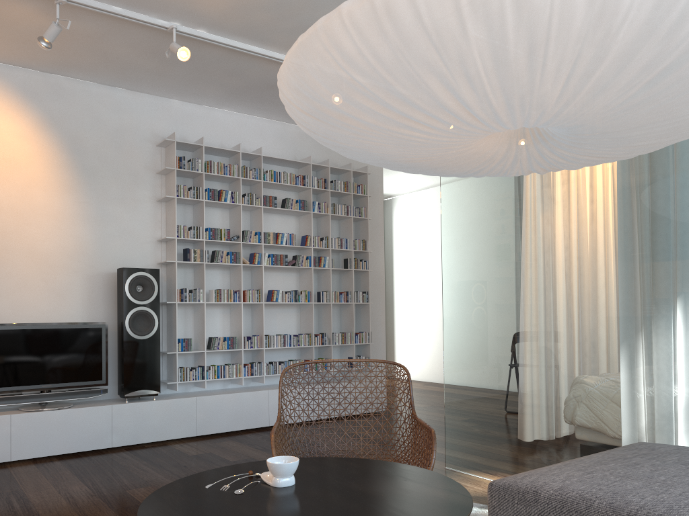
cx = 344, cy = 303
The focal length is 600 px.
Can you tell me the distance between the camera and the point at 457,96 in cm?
144

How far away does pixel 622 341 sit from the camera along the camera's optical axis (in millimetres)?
2750

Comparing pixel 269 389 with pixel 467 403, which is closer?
pixel 467 403

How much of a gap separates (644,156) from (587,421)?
126 cm

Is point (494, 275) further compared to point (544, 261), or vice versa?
point (494, 275)

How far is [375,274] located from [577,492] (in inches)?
181

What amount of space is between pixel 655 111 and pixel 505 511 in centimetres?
123

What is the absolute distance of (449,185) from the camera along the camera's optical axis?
11.9 ft

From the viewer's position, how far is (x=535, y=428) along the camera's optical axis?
3.13m

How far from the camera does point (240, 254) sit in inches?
200

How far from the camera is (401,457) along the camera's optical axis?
2.94m

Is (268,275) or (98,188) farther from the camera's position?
(268,275)

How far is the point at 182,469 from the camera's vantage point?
3.72 metres

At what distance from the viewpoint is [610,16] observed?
117 centimetres

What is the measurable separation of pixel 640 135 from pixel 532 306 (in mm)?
1529

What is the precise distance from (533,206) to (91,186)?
331 centimetres

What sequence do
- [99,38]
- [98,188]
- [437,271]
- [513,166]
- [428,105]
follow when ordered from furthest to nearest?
[437,271] → [98,188] → [99,38] → [513,166] → [428,105]

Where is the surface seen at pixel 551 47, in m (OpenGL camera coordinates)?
(0.43, 0.54, -1.25)

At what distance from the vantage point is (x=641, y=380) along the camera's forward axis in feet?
8.79

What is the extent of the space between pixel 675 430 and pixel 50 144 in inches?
174

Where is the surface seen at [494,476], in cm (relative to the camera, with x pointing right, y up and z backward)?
(84, -98, -335)

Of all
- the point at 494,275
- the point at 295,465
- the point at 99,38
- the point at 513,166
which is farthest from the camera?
the point at 99,38

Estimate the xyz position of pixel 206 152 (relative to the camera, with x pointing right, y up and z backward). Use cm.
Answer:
(-118, 129, -509)
